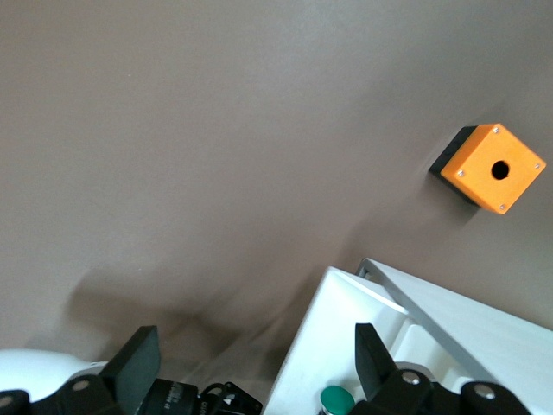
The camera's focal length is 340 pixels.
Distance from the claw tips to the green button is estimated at 27.6 centimeters.
